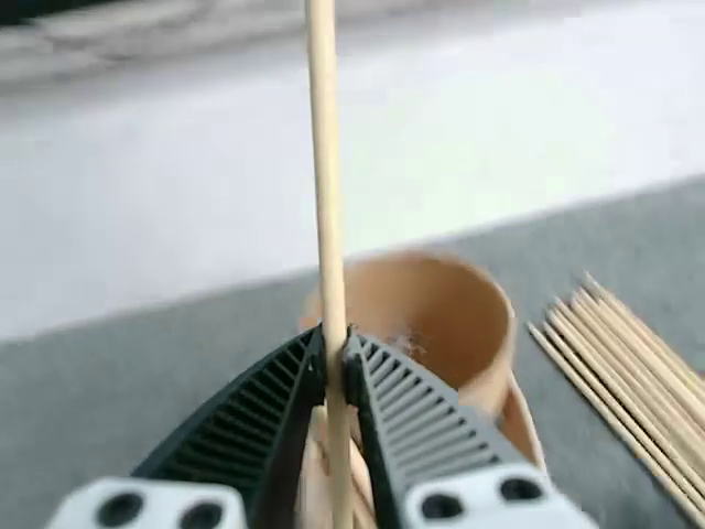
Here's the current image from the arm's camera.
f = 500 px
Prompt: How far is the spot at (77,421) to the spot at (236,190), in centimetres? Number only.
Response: 23.5

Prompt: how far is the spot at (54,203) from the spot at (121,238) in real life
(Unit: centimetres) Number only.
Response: 6.1

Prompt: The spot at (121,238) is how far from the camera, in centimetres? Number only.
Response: 46.0

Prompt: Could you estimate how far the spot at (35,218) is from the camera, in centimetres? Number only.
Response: 43.6

